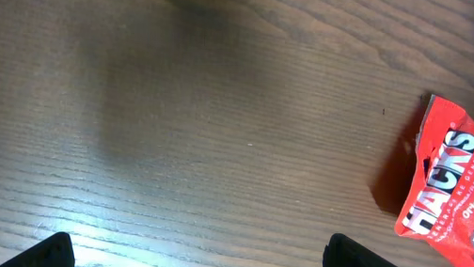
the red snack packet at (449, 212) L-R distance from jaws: 185 millimeters right.
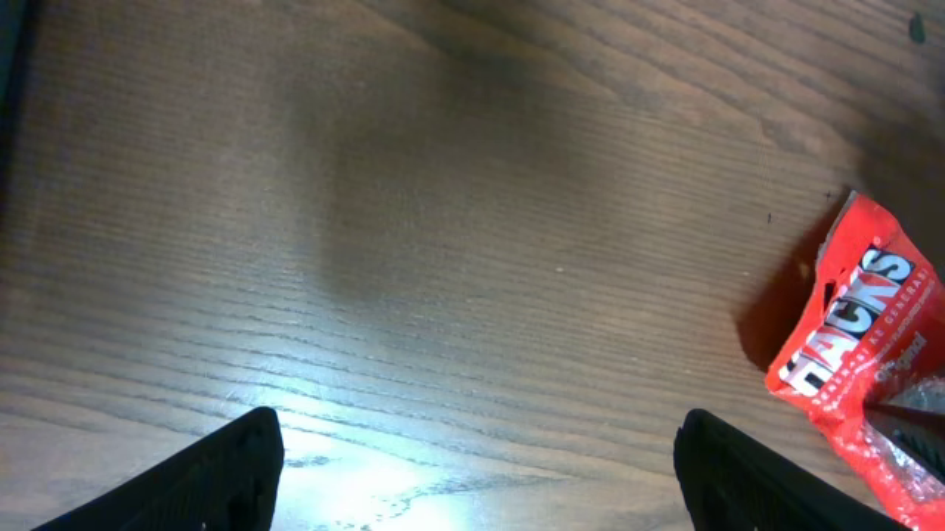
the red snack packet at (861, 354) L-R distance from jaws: 181 millimeters right.
